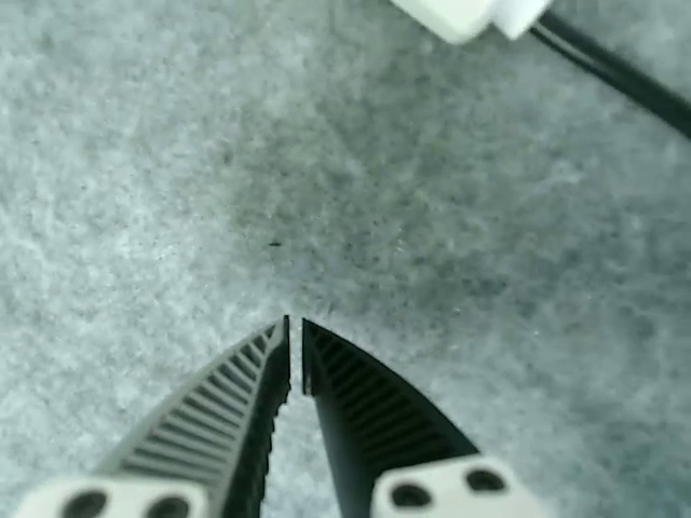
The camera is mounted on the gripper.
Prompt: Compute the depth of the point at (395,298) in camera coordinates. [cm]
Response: It's 13 cm away.

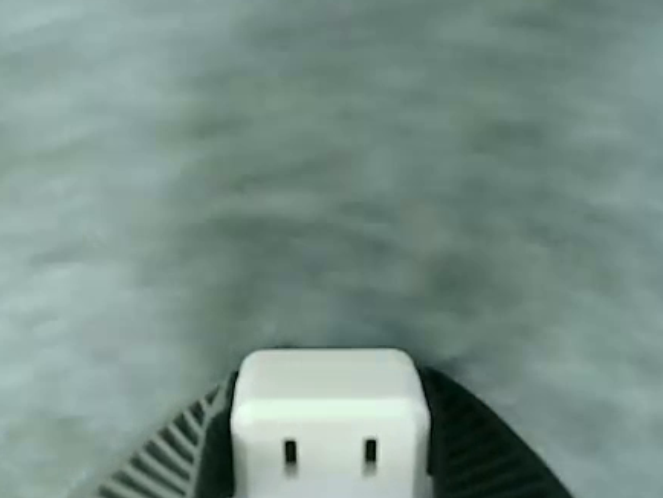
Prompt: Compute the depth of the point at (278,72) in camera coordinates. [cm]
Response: It's 10 cm away.

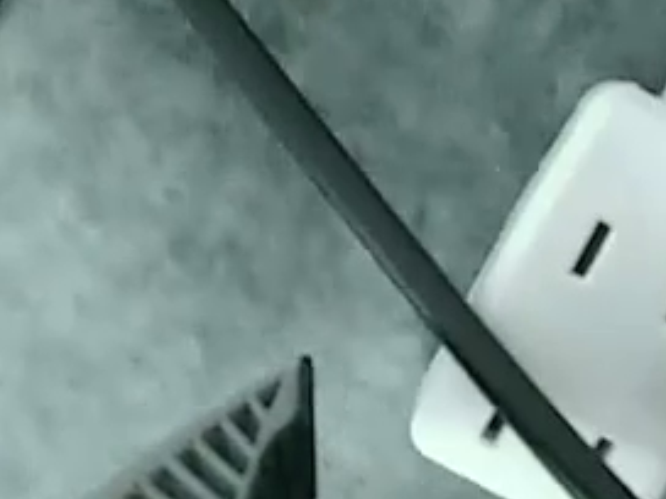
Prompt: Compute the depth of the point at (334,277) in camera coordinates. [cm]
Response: It's 15 cm away.

